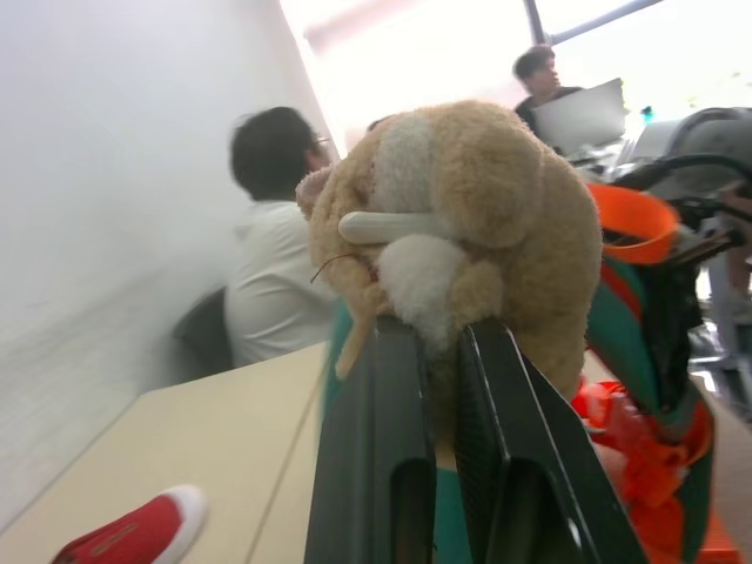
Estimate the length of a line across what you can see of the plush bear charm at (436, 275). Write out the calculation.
Actual size ≈ 5.9 cm
Edge pixels: (343, 297), (601, 238)
Apparent size = sqrt((601 - 343)^2 + (297 - 238)^2) = 265 px
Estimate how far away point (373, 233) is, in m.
0.102
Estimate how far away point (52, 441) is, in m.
0.679
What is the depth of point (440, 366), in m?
0.084
